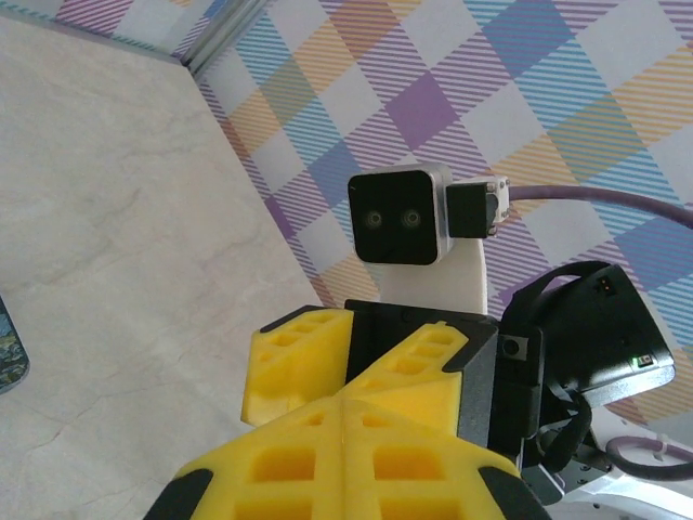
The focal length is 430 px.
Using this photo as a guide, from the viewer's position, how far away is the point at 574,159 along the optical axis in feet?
1.95

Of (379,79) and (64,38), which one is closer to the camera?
(64,38)

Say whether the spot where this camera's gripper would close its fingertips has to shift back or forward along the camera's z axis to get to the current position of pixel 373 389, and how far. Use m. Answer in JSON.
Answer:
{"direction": "forward", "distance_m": 0.018}

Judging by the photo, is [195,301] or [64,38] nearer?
[195,301]

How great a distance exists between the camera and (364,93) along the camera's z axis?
2.301 feet

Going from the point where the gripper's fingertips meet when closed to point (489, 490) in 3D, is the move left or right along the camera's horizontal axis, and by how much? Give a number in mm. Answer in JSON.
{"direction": "right", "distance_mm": 19}

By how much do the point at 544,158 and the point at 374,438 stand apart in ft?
2.09

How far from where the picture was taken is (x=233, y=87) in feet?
2.63

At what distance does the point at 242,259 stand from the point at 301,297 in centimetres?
12.3

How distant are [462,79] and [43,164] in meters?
0.56

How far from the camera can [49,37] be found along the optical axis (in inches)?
21.31

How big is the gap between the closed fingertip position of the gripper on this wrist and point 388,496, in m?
0.04

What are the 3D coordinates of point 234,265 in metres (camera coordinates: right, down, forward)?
(-0.151, 0.006, 0.606)

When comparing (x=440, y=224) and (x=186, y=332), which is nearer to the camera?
(x=440, y=224)

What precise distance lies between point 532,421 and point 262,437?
0.13m

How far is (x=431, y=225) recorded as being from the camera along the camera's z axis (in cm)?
17.6

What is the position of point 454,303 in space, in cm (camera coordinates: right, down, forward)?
(4.9, 1.8, 18.4)

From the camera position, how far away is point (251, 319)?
582 millimetres

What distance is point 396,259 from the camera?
0.617 ft

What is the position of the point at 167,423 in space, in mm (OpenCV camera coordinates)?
(-172, 160, 419)

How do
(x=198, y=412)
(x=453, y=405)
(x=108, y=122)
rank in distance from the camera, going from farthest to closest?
(x=108, y=122) > (x=198, y=412) > (x=453, y=405)

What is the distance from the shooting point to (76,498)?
13.07 inches

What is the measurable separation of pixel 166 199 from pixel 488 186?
493 mm

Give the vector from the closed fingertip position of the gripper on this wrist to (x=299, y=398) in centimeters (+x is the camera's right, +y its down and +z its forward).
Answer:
(-1.5, 1.1, 5.1)

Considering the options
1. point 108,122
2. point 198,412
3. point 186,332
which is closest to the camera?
point 198,412

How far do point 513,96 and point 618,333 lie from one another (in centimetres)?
50.4

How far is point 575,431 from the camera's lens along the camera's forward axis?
0.23 metres
